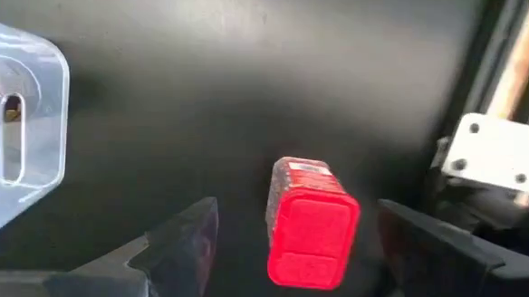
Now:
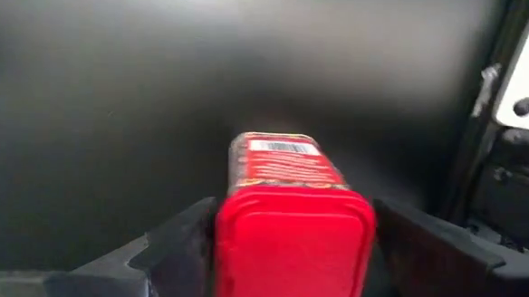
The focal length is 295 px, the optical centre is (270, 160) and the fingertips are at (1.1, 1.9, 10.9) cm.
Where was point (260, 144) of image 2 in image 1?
[296, 165]
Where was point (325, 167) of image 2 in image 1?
[333, 181]
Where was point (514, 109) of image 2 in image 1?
[456, 165]
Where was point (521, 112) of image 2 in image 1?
[460, 167]
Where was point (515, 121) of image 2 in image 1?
[456, 173]
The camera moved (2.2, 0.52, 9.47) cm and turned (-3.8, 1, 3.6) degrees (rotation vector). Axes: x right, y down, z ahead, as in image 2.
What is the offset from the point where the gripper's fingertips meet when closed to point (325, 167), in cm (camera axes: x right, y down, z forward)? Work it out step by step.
Match in image 1: (333, 181)
Lens distortion: small
With the camera's turn undone = (333, 181) rotated by (3.8, -1, -3.6) degrees = (328, 158)
Parallax in y = 158 - 167 = -9 px, too small to triangulate
Depth: about 11.1 cm
Right of the camera = (x - centre x) * depth / focal length = (325 - 270) * 11.1 / 295 = 2.1 cm
Down from the camera = (y - centre y) * depth / focal length = (167 - 160) * 11.1 / 295 = 0.3 cm
Offset = (right, down, depth) - fingertips = (2.1, 0.3, 11.1) - (1.1, 1.9, 10.9) = (1.0, -1.6, 0.2) cm
If I closed now, would that point be between the fingertips? maybe
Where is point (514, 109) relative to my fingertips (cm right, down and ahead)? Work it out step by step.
Match in image 1: (456, 165)
Lens distortion: small
With the camera's turn undone = (456, 165) rotated by (3.8, -1, -3.6) degrees = (449, 134)
Parallax in x = 449 - 514 = -65 px
Pixels from centre = 449 - 270 = 179 px
Depth = (focal length * move right - pixels from centre * move ahead) / parallax = (295 * 2.2 - 179 * 9.47) / (-65) = (649 - 1695.13) / (-65) = -1046.13 / (-65) = 16.1 cm
Right of the camera: about 13.5 cm
Down from the camera: about -2.9 cm
Offset = (right, down, depth) - fingertips = (13.5, -2.9, 16.1) - (1.1, 1.9, 10.9) = (12.4, -4.8, 5.2) cm
If I closed now, would that point be between the fingertips? no
